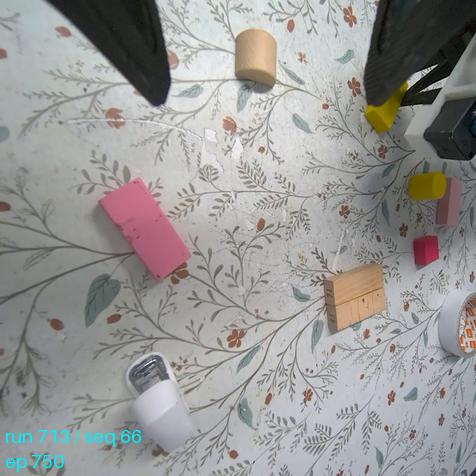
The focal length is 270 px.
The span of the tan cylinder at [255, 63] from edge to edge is 3.3 cm.
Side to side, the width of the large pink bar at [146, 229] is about 2.8 cm.
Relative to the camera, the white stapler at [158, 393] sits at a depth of 15.9 cm.
